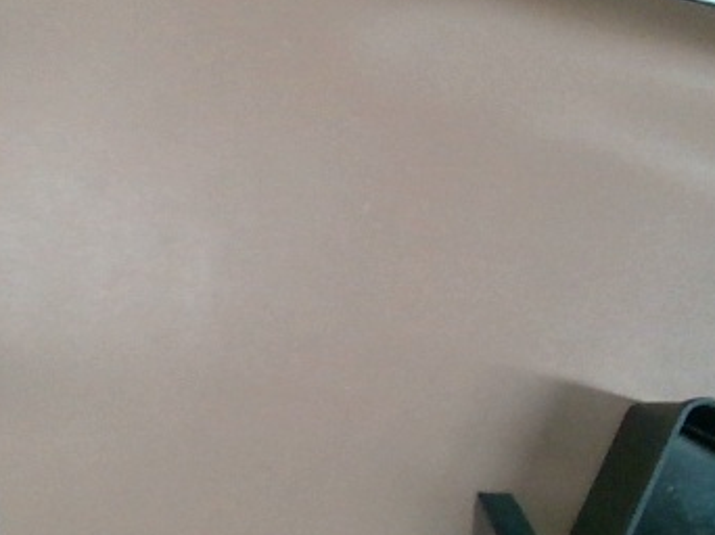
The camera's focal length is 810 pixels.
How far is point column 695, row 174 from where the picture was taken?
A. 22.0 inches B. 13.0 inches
A.
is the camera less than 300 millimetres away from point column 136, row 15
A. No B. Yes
A.
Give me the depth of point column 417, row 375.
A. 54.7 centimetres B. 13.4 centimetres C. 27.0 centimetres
A.
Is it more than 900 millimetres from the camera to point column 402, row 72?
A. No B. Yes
A.
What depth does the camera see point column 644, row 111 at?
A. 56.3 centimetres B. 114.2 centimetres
A.
